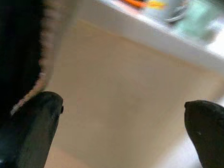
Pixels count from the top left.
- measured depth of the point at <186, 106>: 9.9 cm
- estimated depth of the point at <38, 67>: 7.5 cm
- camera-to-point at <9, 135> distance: 6.0 cm
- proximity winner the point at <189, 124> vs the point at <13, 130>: the point at <13, 130>
